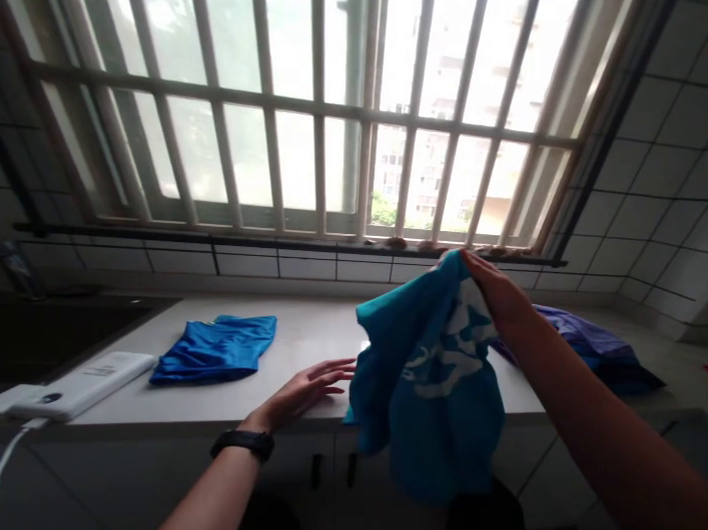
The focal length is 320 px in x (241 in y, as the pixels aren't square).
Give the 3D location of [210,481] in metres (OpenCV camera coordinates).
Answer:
(-0.136, 0.267, 0.279)

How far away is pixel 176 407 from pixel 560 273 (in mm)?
1014

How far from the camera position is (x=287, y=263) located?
0.893 meters

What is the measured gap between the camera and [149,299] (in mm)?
841

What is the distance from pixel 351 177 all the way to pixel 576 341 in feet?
2.516

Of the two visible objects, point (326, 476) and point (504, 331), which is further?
point (326, 476)

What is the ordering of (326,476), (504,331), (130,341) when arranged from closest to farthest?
(504,331)
(326,476)
(130,341)

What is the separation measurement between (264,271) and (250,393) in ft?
1.481

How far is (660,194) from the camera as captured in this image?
76.6 centimetres

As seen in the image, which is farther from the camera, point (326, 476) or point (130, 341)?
point (130, 341)

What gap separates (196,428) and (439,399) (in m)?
0.465

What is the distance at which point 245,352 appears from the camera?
551mm

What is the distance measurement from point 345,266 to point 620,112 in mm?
787

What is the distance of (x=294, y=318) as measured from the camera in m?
0.745

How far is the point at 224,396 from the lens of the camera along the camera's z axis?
523 millimetres

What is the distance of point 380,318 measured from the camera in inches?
10.20

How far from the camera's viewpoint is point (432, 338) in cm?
26.9

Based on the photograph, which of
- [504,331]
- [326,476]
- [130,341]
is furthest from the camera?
[130,341]

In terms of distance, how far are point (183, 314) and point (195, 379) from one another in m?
0.269

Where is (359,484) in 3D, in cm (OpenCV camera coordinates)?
(0.2, 51.7, 48.7)

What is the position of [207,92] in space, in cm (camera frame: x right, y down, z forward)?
(-26.4, -42.0, 74.6)

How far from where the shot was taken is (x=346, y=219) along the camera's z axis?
0.865 m
